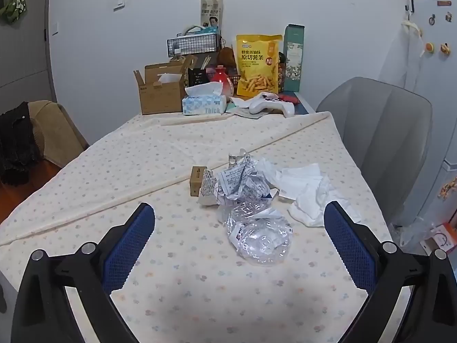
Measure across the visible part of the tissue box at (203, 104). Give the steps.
Physical size ≈ 14.8 cm
Endpoints: (182, 105), (226, 104)
Size in the image = √((226 − 182)² + (105 − 104)²) = 44 px
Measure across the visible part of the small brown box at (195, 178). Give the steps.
Physical size ≈ 5.3 cm
Endpoints: (191, 196), (199, 166)
Size in the image = √((199 − 191)² + (196 − 166)²) = 31 px
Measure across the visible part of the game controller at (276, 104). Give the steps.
Physical size ≈ 14.3 cm
Endpoints: (251, 102), (294, 106)
Size in the image = √((294 − 251)² + (106 − 102)²) = 43 px
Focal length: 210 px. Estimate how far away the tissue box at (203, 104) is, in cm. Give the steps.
Depth = focal length × physical size / size in the image = 210 × 14.8 / 44 = 70.6 cm
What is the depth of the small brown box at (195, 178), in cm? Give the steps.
Depth = focal length × physical size / size in the image = 210 × 5.3 / 31 = 35.9 cm
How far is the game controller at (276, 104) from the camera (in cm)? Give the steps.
Depth = focal length × physical size / size in the image = 210 × 14.3 / 43 = 69.8 cm
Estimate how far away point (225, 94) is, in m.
0.796
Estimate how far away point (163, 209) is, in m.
0.312
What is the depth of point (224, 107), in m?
0.713
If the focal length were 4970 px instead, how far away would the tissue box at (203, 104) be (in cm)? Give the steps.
Depth = focal length × physical size / size in the image = 4970 × 14.8 / 44 = 1671.7 cm
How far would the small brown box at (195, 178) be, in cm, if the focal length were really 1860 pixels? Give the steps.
Depth = focal length × physical size / size in the image = 1860 × 5.3 / 31 = 318.0 cm
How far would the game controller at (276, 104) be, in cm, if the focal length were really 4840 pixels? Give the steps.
Depth = focal length × physical size / size in the image = 4840 × 14.3 / 43 = 1609.6 cm
